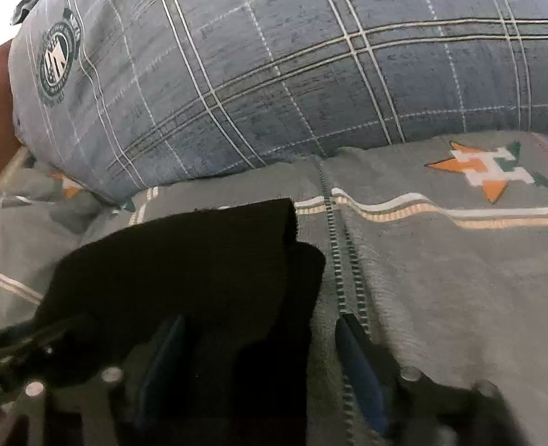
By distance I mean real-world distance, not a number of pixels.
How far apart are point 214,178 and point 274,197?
11.8 cm

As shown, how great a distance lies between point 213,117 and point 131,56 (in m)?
0.137

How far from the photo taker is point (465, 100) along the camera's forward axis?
20.4 cm

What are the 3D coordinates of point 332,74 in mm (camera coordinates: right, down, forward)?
(54, -134, 230)

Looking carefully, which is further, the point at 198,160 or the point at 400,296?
the point at 198,160

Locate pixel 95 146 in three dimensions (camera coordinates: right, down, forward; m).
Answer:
(-0.254, -0.115, 0.343)

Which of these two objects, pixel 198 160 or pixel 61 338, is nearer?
pixel 61 338

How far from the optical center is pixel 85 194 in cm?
39.9

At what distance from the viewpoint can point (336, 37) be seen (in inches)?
8.22

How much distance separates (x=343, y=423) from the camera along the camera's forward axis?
3.67 inches

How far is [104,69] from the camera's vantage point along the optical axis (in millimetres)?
283

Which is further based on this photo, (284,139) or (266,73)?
(284,139)

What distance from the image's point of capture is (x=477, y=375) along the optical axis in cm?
8.3

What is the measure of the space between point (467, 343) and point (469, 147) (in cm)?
17.9

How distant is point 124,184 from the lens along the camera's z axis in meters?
0.366

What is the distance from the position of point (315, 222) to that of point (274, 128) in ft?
0.436

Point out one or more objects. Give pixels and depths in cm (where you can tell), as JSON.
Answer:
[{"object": "pants", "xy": [206, 277]}, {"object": "big blue plaid pillow", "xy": [322, 54], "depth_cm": 22.0}]

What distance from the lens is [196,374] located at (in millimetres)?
98
